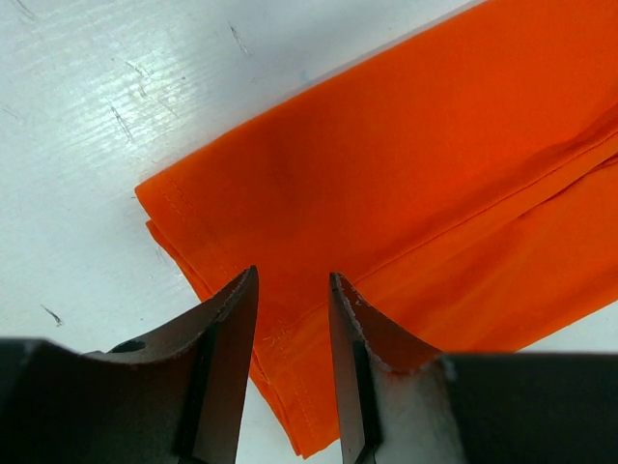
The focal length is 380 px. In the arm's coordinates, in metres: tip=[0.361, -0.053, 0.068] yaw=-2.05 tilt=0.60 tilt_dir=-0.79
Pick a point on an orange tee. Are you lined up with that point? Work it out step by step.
Orange tee: pixel (415, 164)
Spot straight below the gripper: (277, 239)
Gap right in the picture ≈ 0.073 m
Gap up in the picture ≈ 0.038 m
Picture right, in the arm's axes = (cos(yaw), sin(yaw)) = (cos(-2.05), sin(-2.05)) = (-0.461, -0.887)
Picture up, in the arm's axes = (-sin(yaw), cos(yaw)) = (0.887, -0.461)
Move = gap right × picture right + gap up × picture up = 0.073 × (-0.461, -0.887) + 0.038 × (0.887, -0.461) = (0.000, -0.082) m
New position = tip + move = (0.361, -0.053) + (0.000, -0.082) = (0.361, -0.135) m
Length of the move = √(0.000² + (-0.082)²) = 0.082 m
Lined up (within 0.02 m)? 0.082 ≥ 0.02, so no
